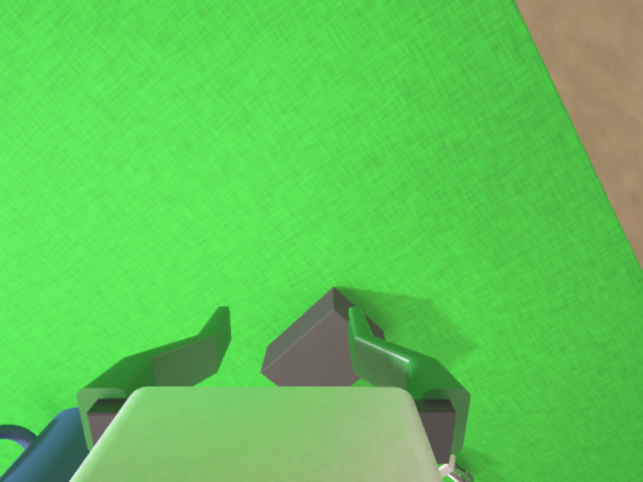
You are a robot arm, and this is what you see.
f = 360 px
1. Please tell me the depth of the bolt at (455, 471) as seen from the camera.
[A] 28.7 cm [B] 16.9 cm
[A] 28.7 cm
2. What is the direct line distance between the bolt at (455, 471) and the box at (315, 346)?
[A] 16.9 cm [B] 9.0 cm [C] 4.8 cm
[A] 16.9 cm
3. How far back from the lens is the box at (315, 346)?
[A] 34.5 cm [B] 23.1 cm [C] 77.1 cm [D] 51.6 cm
[B] 23.1 cm
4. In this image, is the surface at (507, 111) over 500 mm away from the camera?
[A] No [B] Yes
[A] No
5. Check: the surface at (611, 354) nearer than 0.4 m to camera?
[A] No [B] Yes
[B] Yes
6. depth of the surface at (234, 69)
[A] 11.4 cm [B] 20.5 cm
[B] 20.5 cm
